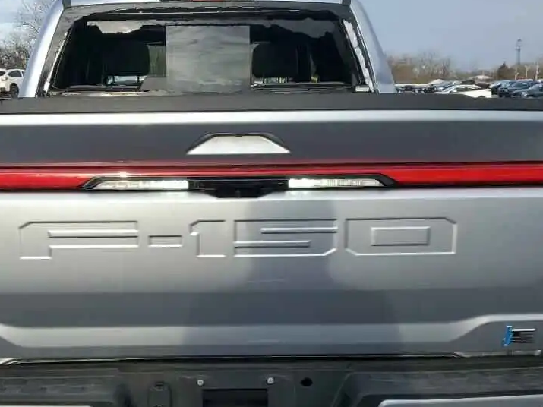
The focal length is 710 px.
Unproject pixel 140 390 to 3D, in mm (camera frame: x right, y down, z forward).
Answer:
(-415, 596, 2220)

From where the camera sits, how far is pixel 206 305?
223cm

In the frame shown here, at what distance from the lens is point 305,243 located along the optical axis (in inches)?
86.7

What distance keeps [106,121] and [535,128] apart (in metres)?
1.29

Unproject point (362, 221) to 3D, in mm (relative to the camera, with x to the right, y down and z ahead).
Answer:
(275, 56, 2216)

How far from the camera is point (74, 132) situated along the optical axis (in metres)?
2.11

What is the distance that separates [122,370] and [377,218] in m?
0.94

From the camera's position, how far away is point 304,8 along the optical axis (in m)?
4.26

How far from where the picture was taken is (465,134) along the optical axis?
2258 millimetres

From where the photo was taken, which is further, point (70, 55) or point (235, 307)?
point (70, 55)

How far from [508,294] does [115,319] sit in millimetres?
1244

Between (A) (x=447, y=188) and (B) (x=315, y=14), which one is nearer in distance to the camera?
(A) (x=447, y=188)

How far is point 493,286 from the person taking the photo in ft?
7.55

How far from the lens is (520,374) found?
93.4 inches

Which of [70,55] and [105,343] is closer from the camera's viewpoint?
[105,343]

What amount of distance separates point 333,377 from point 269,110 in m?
0.87

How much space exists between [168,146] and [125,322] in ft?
1.89

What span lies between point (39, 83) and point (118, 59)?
2.69 feet

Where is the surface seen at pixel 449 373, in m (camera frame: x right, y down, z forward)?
(0.58, 0.55, 2.35)

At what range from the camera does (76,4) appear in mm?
4142

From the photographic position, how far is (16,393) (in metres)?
2.12
